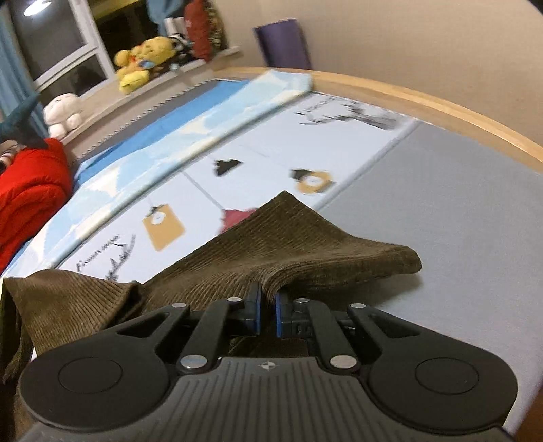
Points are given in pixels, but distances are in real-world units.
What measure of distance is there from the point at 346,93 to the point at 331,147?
25.1 centimetres

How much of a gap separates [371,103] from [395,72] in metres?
0.470

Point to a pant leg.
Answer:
[288, 245]

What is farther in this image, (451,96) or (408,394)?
(451,96)

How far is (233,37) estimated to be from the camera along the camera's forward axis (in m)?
1.067

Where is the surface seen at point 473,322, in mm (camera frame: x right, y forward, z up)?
(214, 185, -97)

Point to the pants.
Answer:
[68,299]

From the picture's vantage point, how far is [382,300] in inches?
9.34

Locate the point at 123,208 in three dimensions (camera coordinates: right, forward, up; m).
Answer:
(-0.332, 0.509, 0.048)

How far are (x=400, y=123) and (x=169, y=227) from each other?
0.498 m

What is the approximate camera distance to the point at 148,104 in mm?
1061

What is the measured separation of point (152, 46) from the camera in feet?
3.122

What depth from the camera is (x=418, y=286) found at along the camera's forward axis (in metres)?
0.234

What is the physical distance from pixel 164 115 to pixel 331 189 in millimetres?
869

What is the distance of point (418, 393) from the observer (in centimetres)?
4.1

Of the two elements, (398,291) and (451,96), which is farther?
(451,96)

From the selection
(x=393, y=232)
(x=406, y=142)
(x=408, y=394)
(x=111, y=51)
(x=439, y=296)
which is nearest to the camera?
(x=408, y=394)

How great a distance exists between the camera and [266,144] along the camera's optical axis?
513 millimetres

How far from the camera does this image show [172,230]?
40.6cm
